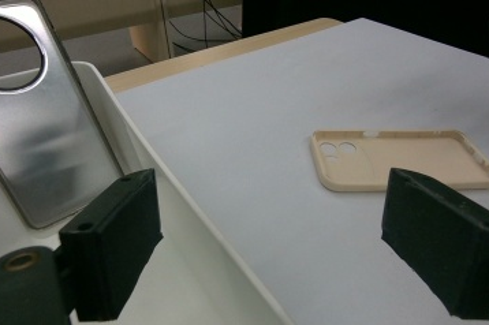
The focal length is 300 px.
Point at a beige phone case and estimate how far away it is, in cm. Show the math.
Pixel: (355, 154)
Edges: (314, 161), (487, 159)
Size in the image = sqrt((487 - 314)^2 + (161 - 159)^2) = 173 px
Actual size: about 17.4 cm
Depth = focal length * actual size / size in the image = 300 * 17.4 / 173 = 30.2 cm
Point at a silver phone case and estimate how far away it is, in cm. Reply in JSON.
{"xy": [30, 123], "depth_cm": 22.3}
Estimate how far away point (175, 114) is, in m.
0.356
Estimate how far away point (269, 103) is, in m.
0.378
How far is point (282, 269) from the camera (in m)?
0.213
